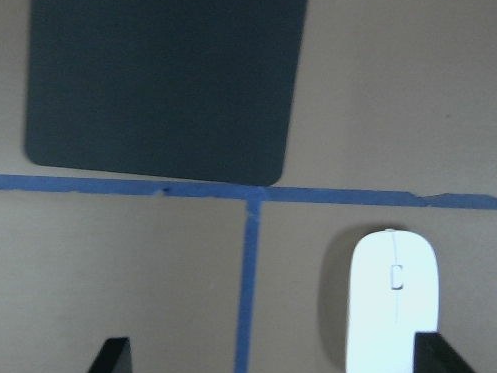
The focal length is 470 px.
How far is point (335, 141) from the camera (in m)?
0.296
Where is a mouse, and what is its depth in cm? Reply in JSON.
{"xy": [394, 282], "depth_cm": 29.6}
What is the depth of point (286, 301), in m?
0.315
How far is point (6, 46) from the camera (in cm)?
27.7
